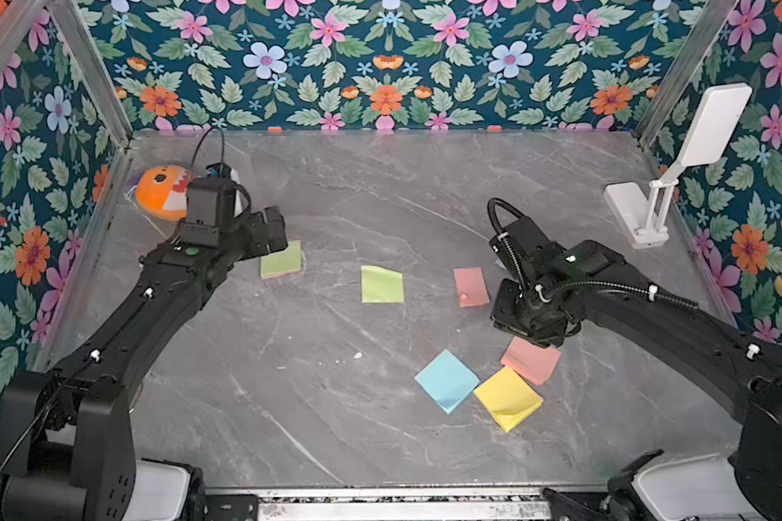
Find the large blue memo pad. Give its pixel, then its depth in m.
(448, 380), 0.882 m
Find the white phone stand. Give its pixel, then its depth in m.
(643, 223), 1.013 m
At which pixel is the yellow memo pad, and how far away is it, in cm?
(508, 398), 85.8 cm
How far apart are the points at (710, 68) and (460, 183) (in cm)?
52.7
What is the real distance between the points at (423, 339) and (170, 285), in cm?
49.3
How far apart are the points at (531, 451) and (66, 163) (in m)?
0.967
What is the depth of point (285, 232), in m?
0.811
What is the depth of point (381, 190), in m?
1.128
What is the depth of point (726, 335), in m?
0.487
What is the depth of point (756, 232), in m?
0.947
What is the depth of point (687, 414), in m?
0.855
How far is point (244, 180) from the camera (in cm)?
115.6
